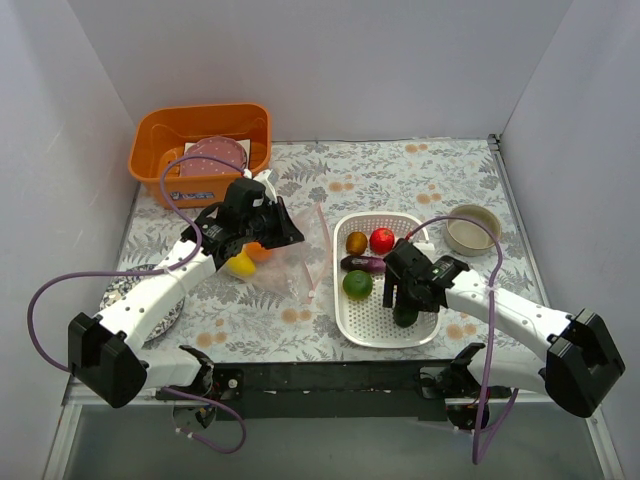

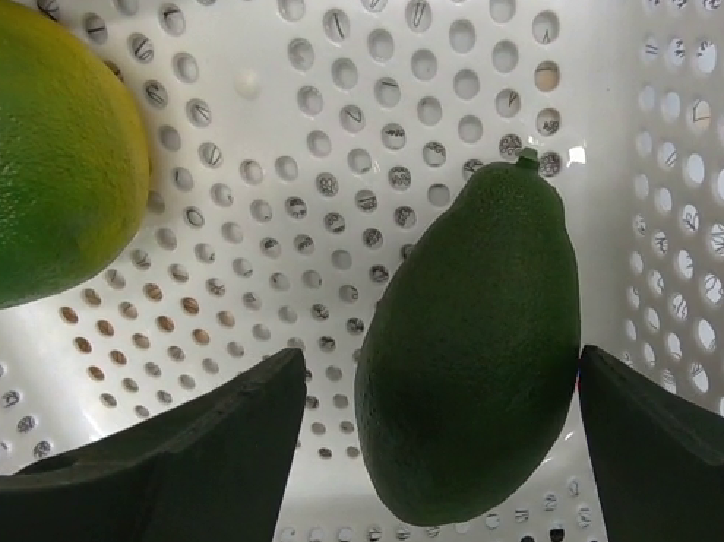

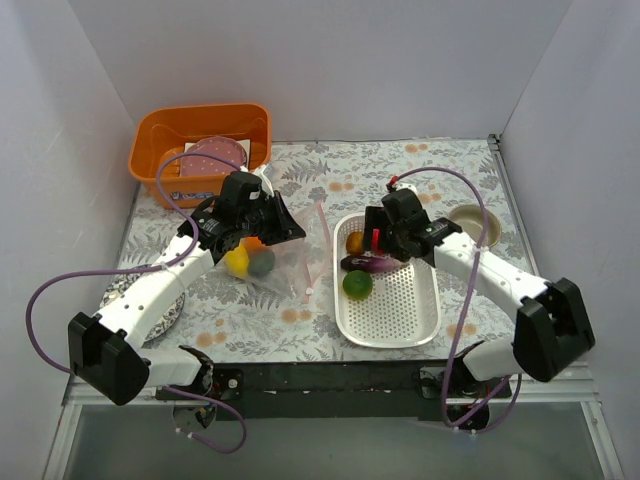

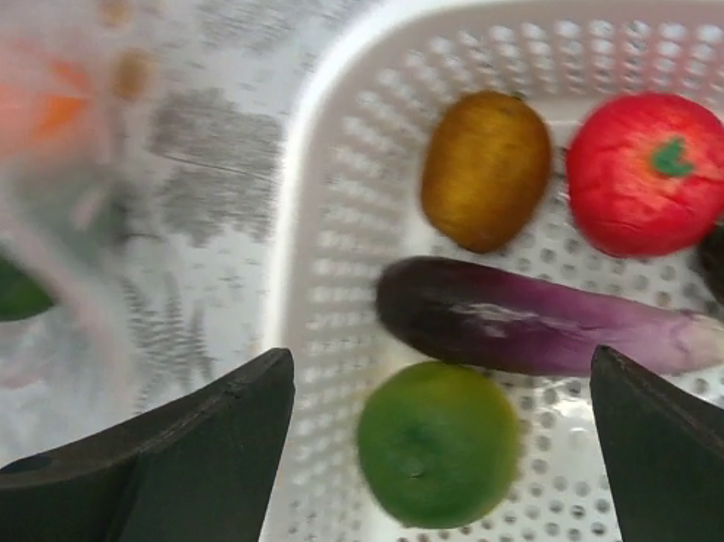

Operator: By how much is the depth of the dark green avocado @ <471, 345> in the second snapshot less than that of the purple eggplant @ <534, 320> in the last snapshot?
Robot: 4 in
